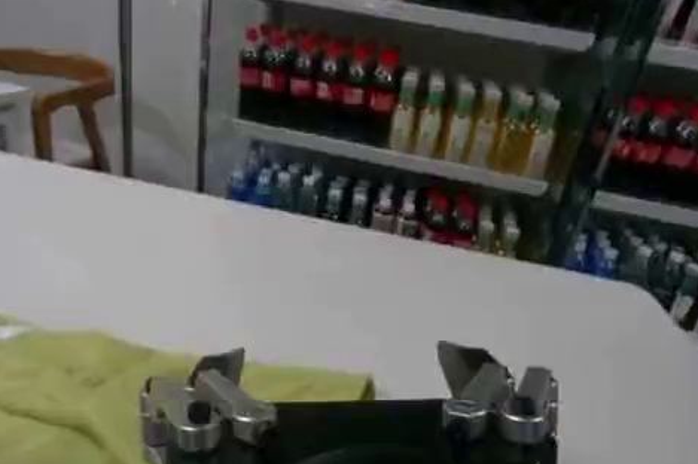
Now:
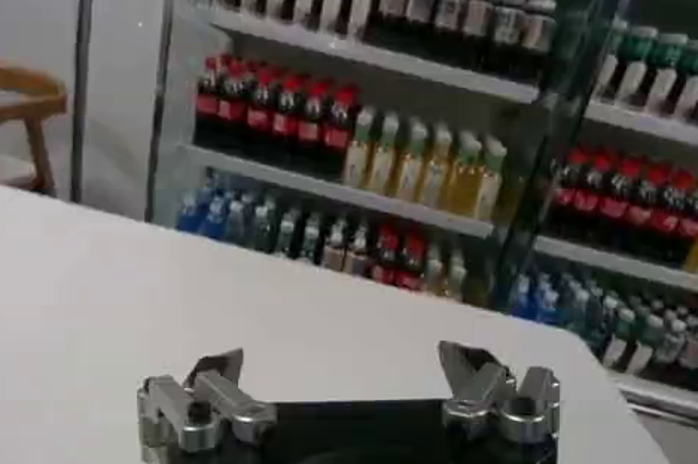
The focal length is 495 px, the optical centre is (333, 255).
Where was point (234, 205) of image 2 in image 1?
[281, 176]
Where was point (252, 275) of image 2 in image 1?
[309, 242]
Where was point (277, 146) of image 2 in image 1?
[321, 114]
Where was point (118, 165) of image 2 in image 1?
[167, 144]
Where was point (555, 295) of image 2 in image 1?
[615, 252]
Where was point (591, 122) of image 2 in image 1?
[654, 67]
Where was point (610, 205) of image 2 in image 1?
[676, 155]
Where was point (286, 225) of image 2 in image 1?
[333, 193]
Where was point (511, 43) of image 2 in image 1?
out of view
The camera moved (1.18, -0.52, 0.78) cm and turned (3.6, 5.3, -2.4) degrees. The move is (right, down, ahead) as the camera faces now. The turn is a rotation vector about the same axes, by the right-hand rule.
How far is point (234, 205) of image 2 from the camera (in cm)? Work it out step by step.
In image 1: (281, 176)
Lens distortion: small
Without the rotation = (281, 176) rotated by (-3.6, -5.3, 2.4) degrees = (237, 204)
Disparity in x = 237 − 234 = 3 px, too small to triangulate
Depth ≈ 140.1 cm
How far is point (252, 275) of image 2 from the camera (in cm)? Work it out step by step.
In image 1: (309, 242)
Lens distortion: small
Without the rotation = (309, 242) rotated by (-3.6, -5.3, 2.4) degrees = (263, 271)
Disparity in x = 263 − 252 = 11 px
Pixels from centre = 263 − 333 = -70 px
Depth = (focal length × move right − pixels from centre × move ahead) / disparity = (495 × 1.18 − (-70) × 0.78) / 11 = (584.1 − (-54.6)) / 11 = 638.7 / 11 = 58.1 cm
